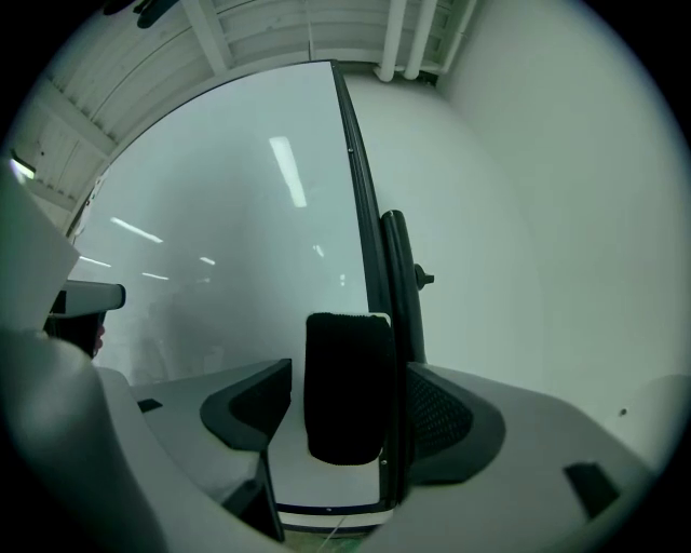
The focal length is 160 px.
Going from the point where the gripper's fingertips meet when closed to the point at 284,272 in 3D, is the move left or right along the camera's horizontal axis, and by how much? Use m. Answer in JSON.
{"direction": "left", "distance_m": 0.048}

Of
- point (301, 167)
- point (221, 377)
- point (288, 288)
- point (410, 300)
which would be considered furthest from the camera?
point (301, 167)

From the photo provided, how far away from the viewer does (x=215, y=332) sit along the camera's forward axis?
0.13 meters

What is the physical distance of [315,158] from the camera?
0.17m

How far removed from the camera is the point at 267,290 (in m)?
0.14

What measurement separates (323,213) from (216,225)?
4.79 inches

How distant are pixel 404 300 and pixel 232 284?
154mm

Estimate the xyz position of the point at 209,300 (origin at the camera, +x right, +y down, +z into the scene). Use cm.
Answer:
(-13.6, 2.0, 13.5)

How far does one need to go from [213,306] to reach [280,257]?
0.277ft

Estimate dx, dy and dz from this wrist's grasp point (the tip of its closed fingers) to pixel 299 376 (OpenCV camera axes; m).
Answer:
(-0.033, 0.030, 0.021)

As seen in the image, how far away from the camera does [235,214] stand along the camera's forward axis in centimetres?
15.1

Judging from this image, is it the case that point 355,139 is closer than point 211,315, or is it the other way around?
point 211,315

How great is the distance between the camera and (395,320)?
0.12 meters

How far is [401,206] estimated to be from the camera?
0.16 m

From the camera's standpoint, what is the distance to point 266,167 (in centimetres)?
16.2

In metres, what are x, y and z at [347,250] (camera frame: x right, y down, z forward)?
(0.001, -0.027, 0.144)

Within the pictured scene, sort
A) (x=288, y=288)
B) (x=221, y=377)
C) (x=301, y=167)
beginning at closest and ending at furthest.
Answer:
(x=221, y=377) → (x=288, y=288) → (x=301, y=167)

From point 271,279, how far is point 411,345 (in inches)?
5.19

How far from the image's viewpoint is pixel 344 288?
138 millimetres

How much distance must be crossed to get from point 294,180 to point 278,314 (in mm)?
141

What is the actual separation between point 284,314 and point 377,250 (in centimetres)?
9.6

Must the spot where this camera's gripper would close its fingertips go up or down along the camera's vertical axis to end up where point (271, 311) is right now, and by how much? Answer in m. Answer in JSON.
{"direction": "up", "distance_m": 0.026}

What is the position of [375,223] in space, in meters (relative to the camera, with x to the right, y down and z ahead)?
(0.026, -0.051, 0.140)

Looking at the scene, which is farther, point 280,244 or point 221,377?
point 280,244

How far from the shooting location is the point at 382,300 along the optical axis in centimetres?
12.2

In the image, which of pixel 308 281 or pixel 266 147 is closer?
pixel 308 281

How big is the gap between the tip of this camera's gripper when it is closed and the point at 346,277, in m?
0.07
